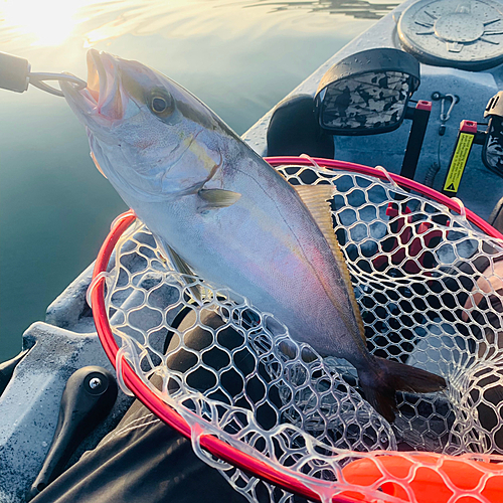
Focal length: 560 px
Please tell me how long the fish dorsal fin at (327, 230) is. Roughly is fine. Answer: approximately 17 cm
